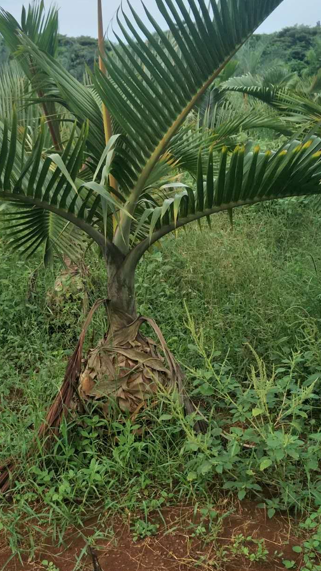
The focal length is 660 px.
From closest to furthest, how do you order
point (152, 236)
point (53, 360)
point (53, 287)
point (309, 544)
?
point (309, 544), point (152, 236), point (53, 360), point (53, 287)

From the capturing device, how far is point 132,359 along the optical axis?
2689 millimetres

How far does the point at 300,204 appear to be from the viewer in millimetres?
5615

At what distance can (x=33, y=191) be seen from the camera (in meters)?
2.42

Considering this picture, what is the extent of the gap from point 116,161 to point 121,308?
0.59 metres

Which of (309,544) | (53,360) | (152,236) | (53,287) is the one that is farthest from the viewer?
(53,287)

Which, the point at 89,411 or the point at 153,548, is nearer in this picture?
the point at 153,548

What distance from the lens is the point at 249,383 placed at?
3.03m

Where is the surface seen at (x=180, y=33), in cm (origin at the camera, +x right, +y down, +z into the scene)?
(7, -90, 245)

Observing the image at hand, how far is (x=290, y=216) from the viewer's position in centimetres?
550

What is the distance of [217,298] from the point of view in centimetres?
398

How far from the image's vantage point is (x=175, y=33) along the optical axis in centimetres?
243

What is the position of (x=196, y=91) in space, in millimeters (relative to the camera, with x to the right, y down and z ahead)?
(128, -705, 2489)

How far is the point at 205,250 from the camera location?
4.48m

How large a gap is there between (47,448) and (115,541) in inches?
21.3

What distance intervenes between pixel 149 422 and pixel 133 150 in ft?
3.56

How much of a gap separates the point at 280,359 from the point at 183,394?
76cm

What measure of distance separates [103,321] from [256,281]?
0.95m

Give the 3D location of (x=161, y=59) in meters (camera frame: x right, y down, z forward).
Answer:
(0.00, -0.82, 2.48)

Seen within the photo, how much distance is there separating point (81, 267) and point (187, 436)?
1758mm

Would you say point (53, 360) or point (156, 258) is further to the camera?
point (156, 258)

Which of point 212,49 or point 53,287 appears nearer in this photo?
point 212,49

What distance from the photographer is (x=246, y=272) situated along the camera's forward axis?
4.09 meters
